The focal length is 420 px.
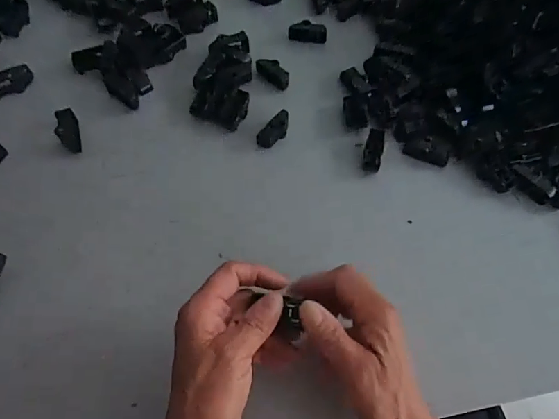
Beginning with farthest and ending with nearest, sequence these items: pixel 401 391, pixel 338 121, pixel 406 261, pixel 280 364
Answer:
pixel 338 121
pixel 406 261
pixel 280 364
pixel 401 391

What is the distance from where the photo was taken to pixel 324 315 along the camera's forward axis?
0.277 meters

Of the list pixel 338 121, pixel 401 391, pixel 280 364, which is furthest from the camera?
pixel 338 121

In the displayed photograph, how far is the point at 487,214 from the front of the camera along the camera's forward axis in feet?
1.329

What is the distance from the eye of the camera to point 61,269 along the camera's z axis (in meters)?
0.385

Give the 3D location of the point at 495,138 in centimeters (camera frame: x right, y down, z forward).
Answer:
(21.9, -7.2, 43.0)

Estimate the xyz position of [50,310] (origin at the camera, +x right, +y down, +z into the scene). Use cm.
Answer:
(-20.1, 8.9, 37.4)

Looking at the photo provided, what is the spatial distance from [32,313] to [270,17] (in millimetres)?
438

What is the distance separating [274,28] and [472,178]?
1.003ft

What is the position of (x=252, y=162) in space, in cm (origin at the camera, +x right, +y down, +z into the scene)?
(-2.8, -5.0, 45.0)

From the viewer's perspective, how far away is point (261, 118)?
467 millimetres

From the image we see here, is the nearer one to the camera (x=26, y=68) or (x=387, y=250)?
(x=387, y=250)

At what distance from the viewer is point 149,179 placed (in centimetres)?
43.2

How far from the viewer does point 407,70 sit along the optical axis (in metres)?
0.480

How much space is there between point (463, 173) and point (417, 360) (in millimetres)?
188

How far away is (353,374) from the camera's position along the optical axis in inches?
10.40

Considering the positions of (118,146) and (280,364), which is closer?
(280,364)

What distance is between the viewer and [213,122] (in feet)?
1.509

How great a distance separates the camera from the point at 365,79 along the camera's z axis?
481mm

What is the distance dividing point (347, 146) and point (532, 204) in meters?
0.187

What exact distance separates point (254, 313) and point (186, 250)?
0.509ft

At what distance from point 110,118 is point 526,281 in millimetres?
448
